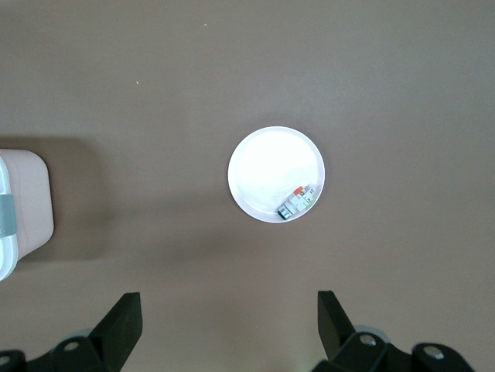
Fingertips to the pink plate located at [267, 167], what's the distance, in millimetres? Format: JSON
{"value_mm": 432}
